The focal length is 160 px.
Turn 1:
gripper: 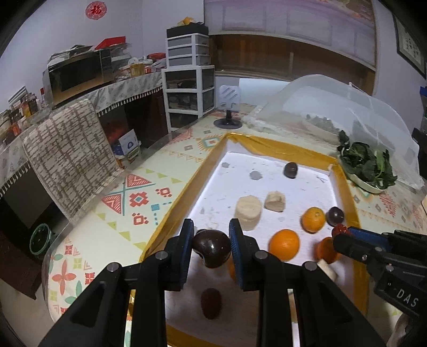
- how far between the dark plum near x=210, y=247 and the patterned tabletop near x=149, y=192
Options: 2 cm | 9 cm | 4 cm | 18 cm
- 18 cm
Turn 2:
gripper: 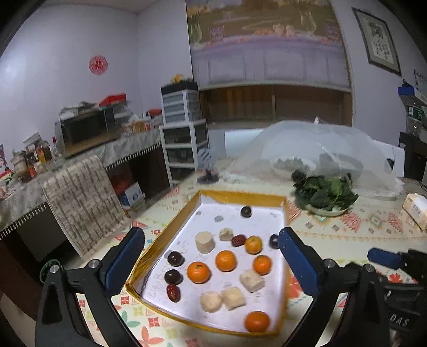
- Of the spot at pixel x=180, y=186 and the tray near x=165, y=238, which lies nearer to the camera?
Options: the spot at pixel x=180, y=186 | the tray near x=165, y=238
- the tray near x=165, y=238
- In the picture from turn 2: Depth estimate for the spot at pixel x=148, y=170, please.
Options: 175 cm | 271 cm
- 175 cm
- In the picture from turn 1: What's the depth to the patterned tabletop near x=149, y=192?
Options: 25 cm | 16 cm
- 25 cm
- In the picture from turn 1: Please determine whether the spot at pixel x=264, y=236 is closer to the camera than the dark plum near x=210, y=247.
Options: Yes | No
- No
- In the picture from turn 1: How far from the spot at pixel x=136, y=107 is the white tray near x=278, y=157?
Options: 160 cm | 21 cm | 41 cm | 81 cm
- 160 cm
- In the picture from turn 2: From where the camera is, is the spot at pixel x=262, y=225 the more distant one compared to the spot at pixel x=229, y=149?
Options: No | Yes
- No
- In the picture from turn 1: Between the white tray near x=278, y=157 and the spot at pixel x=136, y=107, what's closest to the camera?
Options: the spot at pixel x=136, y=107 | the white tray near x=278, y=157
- the white tray near x=278, y=157
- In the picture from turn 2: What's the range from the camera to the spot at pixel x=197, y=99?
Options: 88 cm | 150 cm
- 150 cm
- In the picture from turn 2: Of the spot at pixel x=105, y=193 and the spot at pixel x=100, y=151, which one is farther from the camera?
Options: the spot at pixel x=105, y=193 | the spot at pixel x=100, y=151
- the spot at pixel x=100, y=151
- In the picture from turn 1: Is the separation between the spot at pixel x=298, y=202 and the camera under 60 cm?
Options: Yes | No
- Yes
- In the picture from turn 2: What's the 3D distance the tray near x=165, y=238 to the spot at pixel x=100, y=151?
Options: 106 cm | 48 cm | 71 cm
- 106 cm
